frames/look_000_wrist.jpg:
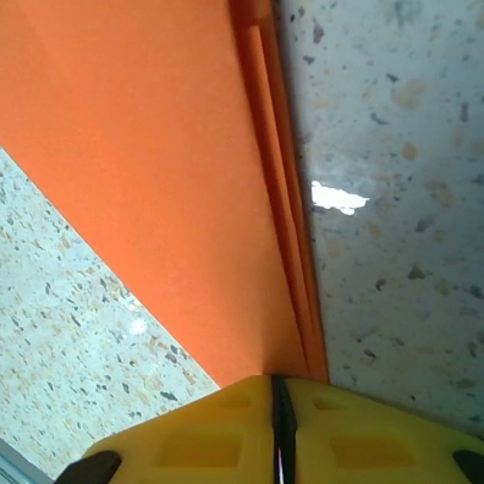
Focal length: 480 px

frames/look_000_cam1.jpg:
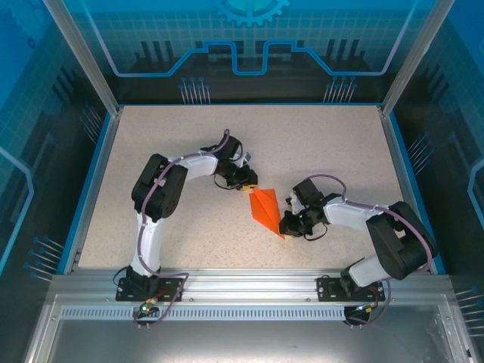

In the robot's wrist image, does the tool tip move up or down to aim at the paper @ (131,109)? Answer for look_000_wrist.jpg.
In the wrist camera image, pointing straight at the paper @ (131,109) requires the gripper to move up.

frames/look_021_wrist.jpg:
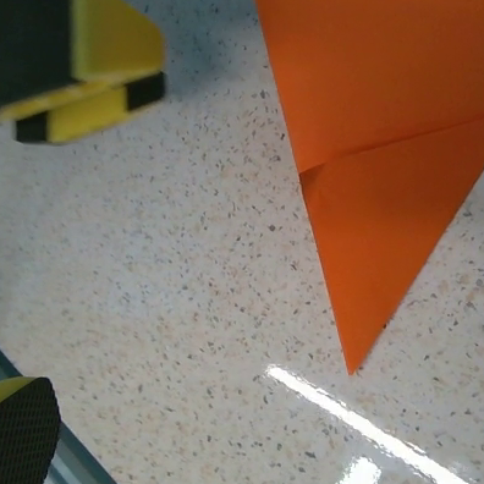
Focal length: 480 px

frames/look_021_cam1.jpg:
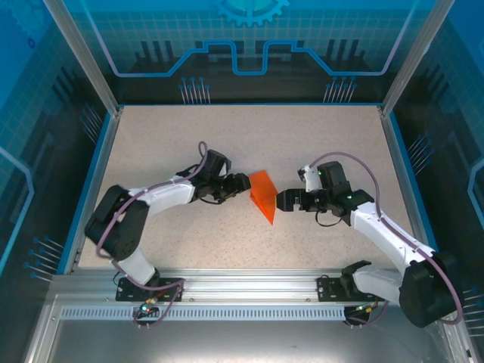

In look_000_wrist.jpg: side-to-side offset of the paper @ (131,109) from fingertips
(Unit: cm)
The sideways correction needed to align the end effector with the paper @ (131,109) is 2.6 centimetres to the left.

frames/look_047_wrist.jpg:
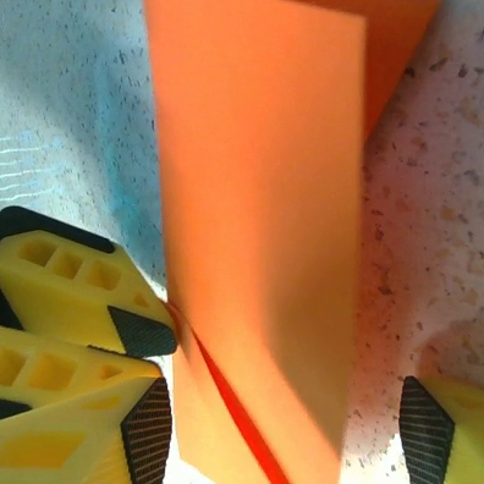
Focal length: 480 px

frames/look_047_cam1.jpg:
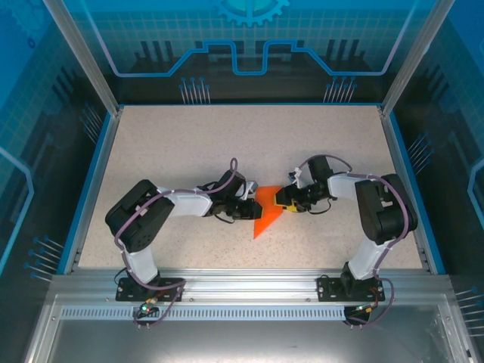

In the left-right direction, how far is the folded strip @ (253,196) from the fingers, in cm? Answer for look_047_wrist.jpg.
Centering the tool tip on the folded strip @ (253,196) calls for a sideways translation of 0.7 centimetres to the left.

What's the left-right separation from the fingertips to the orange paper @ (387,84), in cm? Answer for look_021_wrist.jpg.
For the fingers to line up with the orange paper @ (387,84), the hand should shift 4.4 centimetres to the right.

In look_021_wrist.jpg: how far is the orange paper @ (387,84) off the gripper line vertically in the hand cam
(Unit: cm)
In the gripper frame, the vertical correction needed to align with the orange paper @ (387,84) is 3.5 centimetres up.

